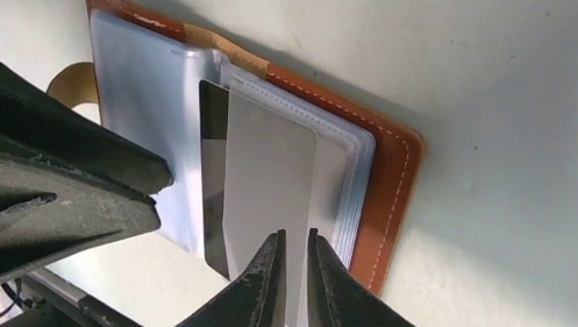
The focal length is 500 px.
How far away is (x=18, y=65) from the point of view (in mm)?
334

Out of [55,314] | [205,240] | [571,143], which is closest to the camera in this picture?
[571,143]

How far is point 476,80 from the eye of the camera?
4.70 inches

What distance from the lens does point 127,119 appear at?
0.729 feet

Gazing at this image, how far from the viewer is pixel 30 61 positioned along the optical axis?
1.031 ft

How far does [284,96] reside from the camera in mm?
159

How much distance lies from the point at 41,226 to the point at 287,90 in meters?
0.100

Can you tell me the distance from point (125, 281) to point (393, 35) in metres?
0.272

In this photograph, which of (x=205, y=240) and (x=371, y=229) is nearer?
(x=371, y=229)

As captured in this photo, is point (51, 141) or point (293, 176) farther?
point (51, 141)

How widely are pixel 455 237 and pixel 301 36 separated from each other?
2.93 inches

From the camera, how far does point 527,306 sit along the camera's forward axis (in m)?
0.129

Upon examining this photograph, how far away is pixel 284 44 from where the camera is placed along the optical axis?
0.524ft

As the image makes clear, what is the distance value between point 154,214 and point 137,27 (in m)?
0.073

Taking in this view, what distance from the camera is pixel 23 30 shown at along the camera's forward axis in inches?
12.02

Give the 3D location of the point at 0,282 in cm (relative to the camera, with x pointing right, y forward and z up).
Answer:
(-10.2, 17.7, -4.2)

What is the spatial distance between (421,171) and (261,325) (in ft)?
0.247

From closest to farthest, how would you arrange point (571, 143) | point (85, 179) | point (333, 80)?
point (571, 143) < point (333, 80) < point (85, 179)

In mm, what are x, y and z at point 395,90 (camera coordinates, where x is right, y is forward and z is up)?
(29, 136, 20)

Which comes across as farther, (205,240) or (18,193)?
(205,240)

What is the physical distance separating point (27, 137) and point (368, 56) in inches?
5.09

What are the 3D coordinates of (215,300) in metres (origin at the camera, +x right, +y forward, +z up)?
(-0.014, 0.094, -0.026)

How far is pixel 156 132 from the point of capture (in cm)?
20.9
